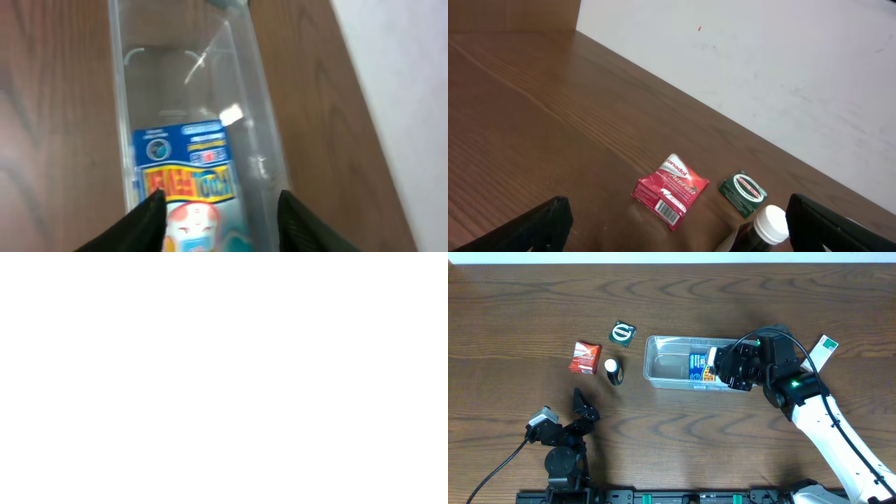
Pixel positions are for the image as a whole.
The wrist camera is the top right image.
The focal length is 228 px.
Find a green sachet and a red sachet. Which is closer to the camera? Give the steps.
Green sachet: pixel (743, 192), depth ≈ 35.6 cm
Red sachet: pixel (671, 190), depth ≈ 28.4 cm
Depths: 28.4 < 35.6
Answer: red sachet
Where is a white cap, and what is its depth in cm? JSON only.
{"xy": [767, 228], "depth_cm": 20.3}
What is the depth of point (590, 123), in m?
0.38
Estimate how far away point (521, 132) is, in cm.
31.1
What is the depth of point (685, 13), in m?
0.57
